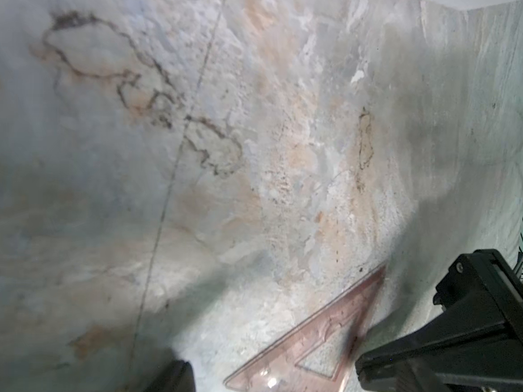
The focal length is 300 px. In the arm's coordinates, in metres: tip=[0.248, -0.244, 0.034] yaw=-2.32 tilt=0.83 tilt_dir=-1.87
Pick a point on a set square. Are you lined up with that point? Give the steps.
Set square: pixel (290, 382)
Going straight down, the gripper lands at: (244, 339)
Gap right in the picture: about 0.025 m
Gap up in the picture: about -0.031 m
Picture right, in the arm's axes = (cos(yaw), sin(yaw)) = (cos(-2.32), sin(-2.32)) = (-0.681, -0.732)
Picture up, in the arm's axes = (-sin(yaw), cos(yaw)) = (0.732, -0.681)
Move = gap right * picture right + gap up * picture up = 0.025 * (-0.681, -0.732) + (-0.031) * (0.732, -0.681) = (-0.040, 0.003) m
Target = tip + move = (0.248, -0.244) + (-0.040, 0.003) = (0.208, -0.241) m
Length of the move = sqrt((-0.040)^2 + 0.003^2) = 0.040 m
Lined up (within 0.02 m)? 0.040 >= 0.02, so no
